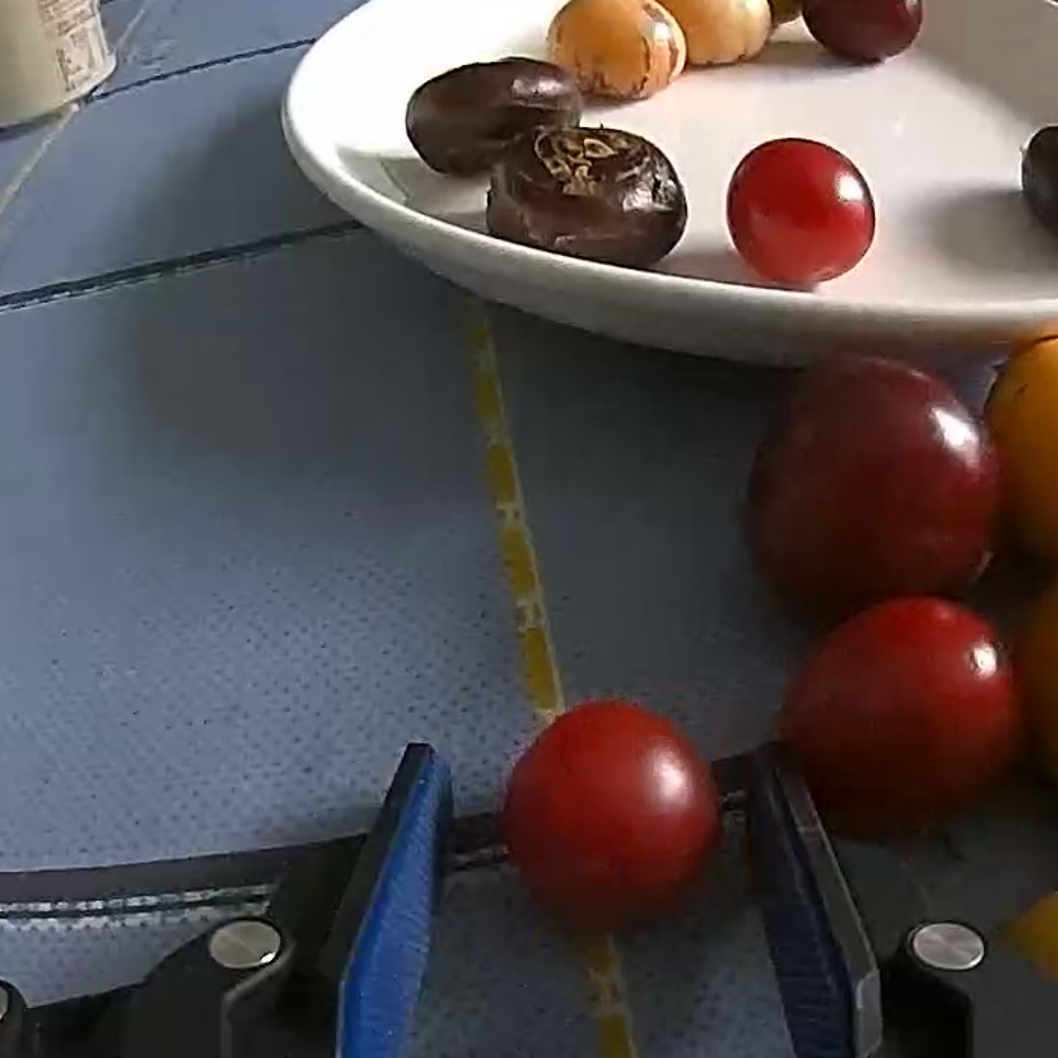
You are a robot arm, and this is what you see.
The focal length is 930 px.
Q1. The small red tomato at pixel x=612, y=804 — how wide is it in reality?
A1. 2.6 cm

Q2. Of the white plate and the small red tomato at pixel x=612, y=804, which has the smaller depth?
A2. The small red tomato

Q3. How far would I have to move to get from the white can at pixel x=23, y=12 to the white plate at pixel x=957, y=271 in a straight line?
A3. 34.2 cm

